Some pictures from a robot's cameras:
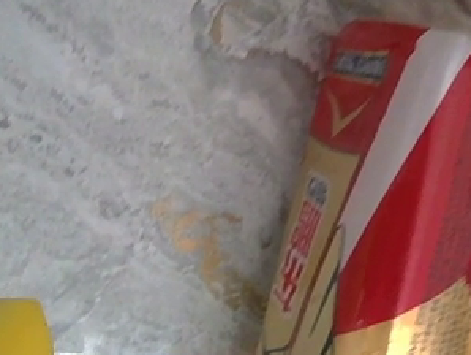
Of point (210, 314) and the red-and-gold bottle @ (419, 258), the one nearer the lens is the red-and-gold bottle @ (419, 258).
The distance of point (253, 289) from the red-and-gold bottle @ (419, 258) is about 2.8 inches.
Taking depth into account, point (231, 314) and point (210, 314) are 0.3 inches apart.
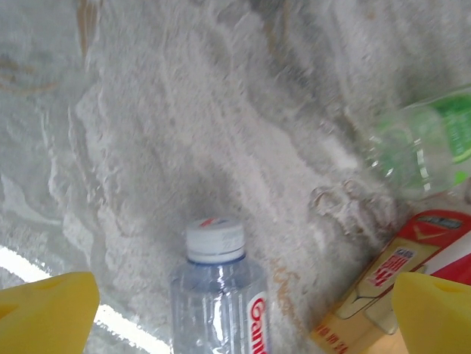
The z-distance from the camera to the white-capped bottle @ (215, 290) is 5.8 inches.
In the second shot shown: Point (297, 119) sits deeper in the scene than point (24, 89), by 1.9 inches.
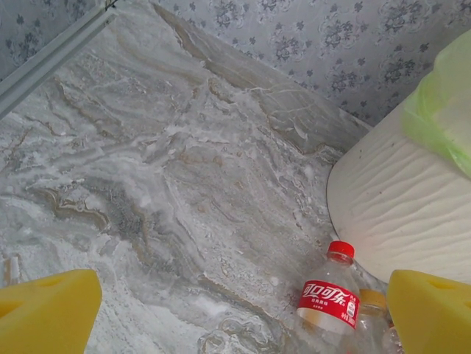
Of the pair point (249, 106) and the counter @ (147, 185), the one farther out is point (249, 106).
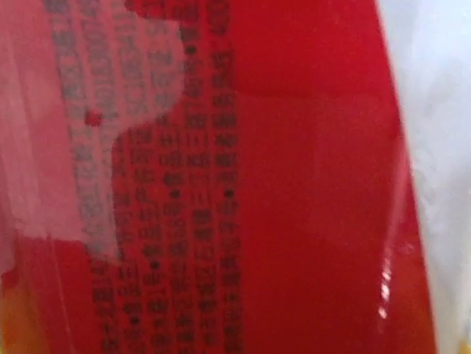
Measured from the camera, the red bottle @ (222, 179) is 1.8 inches away.
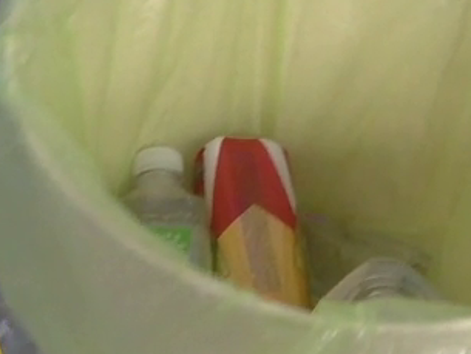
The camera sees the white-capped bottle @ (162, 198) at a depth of 15.4 inches.
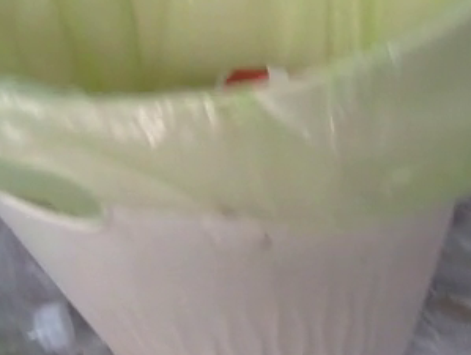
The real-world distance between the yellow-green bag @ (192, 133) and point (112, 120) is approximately 0.8 inches.
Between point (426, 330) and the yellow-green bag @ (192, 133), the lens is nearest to the yellow-green bag @ (192, 133).
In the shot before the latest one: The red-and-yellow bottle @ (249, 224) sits 15.2 inches from the camera.
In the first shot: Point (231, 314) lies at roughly 7.9 inches from the camera.
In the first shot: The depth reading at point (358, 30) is 6.5 inches.
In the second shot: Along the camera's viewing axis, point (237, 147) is 7.7 inches out.
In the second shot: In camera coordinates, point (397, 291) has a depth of 3.5 inches.
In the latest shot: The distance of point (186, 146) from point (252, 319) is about 4.3 inches.
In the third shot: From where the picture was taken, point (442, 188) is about 10.1 inches away.
